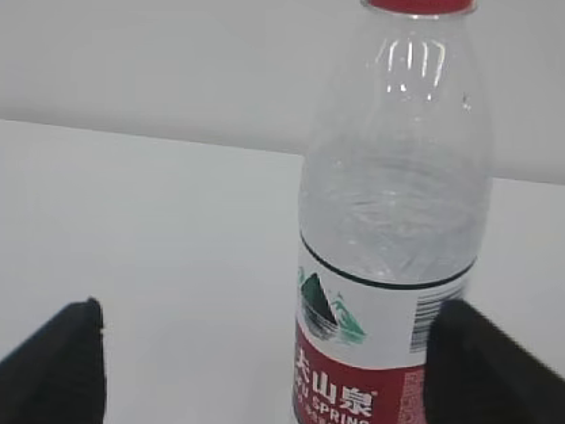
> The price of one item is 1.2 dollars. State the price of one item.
1.2 dollars
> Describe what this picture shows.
A clear plastic water bottle with a red cap and a red and white label stands on a white surface, with blurry black gripper fingers at the lower edges.
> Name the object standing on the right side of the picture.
A plastic water bottle
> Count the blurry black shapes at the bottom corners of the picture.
Two
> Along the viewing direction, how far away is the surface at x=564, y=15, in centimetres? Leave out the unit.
44.8
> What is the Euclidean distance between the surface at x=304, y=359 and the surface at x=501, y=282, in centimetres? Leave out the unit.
19.8
